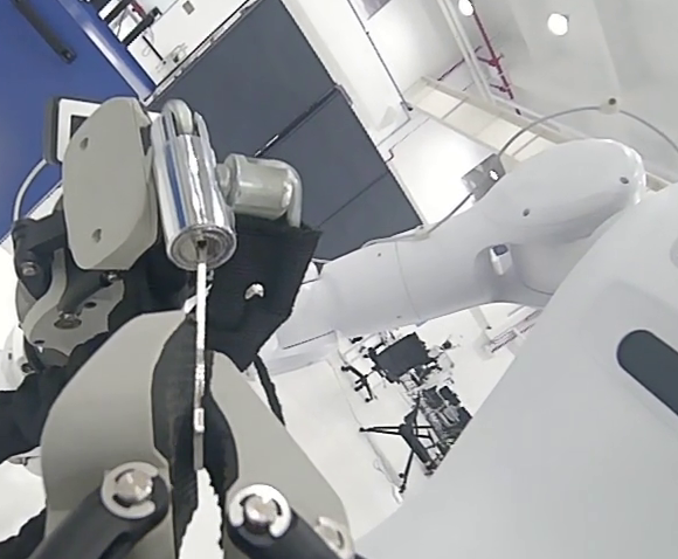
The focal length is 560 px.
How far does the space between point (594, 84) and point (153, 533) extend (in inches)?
266.23

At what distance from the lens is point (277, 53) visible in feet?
13.374

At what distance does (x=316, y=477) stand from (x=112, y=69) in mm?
1092

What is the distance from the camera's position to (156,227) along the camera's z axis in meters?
0.169

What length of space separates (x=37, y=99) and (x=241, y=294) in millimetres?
1017

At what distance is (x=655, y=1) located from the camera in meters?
4.993

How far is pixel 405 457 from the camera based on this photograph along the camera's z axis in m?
5.640

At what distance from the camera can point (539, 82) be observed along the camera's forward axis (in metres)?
6.772

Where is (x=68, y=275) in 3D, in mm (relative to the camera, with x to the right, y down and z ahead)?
(-101, -3, 198)

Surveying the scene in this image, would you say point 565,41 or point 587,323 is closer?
point 587,323

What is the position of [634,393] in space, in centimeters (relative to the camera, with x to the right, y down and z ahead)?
(15.7, 6.2, 33.4)

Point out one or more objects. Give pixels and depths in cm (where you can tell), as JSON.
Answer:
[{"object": "key", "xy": [199, 319]}, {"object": "lock", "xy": [185, 188], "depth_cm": 14.2}, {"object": "keyhole", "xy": [199, 249], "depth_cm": 14.0}]

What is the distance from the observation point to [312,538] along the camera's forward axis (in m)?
0.081

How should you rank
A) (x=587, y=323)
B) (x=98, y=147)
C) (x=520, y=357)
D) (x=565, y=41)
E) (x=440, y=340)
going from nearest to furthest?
(x=98, y=147) → (x=587, y=323) → (x=520, y=357) → (x=565, y=41) → (x=440, y=340)

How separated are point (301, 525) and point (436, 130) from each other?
7.400m

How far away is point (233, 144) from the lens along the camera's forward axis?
4286 millimetres

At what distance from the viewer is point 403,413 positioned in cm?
627.6

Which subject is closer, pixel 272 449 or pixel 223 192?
pixel 272 449
